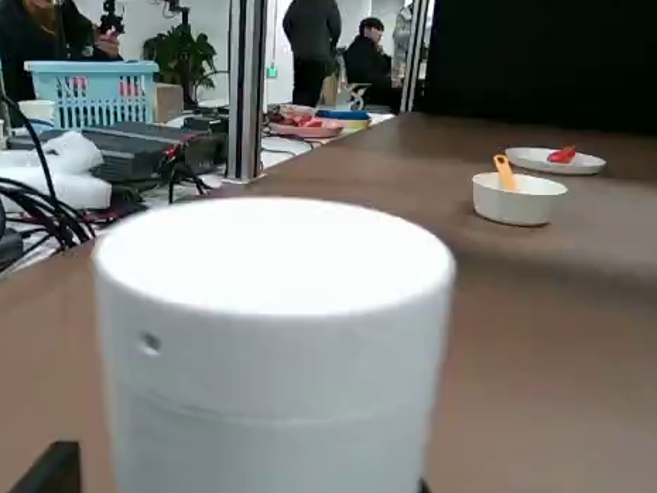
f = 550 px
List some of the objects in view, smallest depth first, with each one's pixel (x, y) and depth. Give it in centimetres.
white bowl: [534, 201]; 68.7 cm
orange spoon: [506, 177]; 76.7 cm
white plate: [531, 158]; 107.1 cm
red strawberry: [565, 156]; 108.7 cm
white paper cup: [43, 110]; 110.8 cm
blue plastic basket: [84, 95]; 116.7 cm
cardboard box: [168, 105]; 147.2 cm

